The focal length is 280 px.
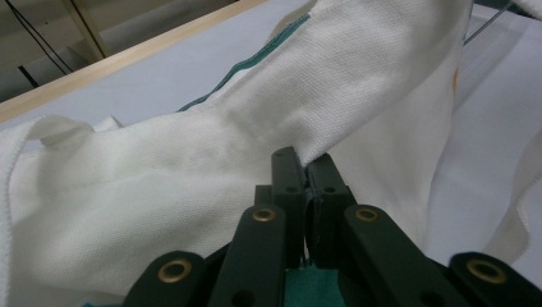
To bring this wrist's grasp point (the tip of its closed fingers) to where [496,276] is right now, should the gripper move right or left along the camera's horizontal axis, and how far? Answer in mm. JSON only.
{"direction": "right", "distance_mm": 36}

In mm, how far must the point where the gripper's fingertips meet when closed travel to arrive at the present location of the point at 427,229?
164

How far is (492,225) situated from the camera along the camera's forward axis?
0.22 m

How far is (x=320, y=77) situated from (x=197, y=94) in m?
0.27

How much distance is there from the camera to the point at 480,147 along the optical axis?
0.27 meters

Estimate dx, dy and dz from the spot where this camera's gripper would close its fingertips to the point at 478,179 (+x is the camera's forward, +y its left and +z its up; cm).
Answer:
(13.4, -17.7, -1.6)

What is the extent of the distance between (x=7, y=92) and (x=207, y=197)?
1.81m

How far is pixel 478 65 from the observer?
34.5cm

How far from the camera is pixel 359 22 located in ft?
0.29

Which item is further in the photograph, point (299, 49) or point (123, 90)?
point (123, 90)

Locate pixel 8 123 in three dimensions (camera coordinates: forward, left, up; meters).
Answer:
(0.315, 0.300, 0.035)

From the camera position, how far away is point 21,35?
41.44 inches

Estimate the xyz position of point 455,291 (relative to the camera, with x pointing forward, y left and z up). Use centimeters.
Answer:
(4.8, -3.2, -2.4)

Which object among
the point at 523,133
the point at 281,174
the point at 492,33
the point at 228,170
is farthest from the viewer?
the point at 492,33

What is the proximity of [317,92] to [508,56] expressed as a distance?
1.321 ft

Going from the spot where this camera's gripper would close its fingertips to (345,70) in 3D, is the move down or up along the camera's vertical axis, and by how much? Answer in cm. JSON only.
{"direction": "up", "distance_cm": 3.5}

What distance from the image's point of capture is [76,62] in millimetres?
1399

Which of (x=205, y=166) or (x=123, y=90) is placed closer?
(x=205, y=166)

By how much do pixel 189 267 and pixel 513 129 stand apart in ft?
1.15

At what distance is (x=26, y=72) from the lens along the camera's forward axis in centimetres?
138.0

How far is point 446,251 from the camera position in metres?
0.21

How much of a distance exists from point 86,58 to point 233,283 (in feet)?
5.44

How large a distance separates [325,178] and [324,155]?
0.052 ft

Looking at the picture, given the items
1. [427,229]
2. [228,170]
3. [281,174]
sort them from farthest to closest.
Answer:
[427,229] → [228,170] → [281,174]

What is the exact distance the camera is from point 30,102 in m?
0.35

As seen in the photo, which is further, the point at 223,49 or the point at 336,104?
the point at 223,49

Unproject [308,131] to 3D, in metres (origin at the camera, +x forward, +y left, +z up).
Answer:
(0.094, -0.013, 0.008)
